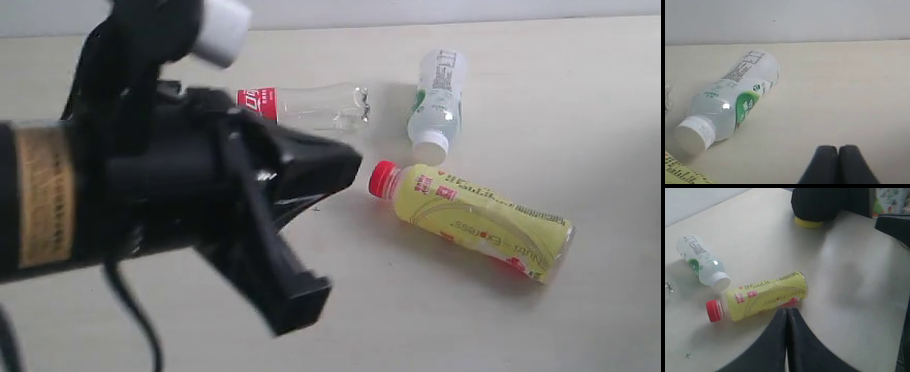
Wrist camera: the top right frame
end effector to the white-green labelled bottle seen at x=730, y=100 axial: 11.7 in
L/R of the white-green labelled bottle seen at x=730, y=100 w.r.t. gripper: left
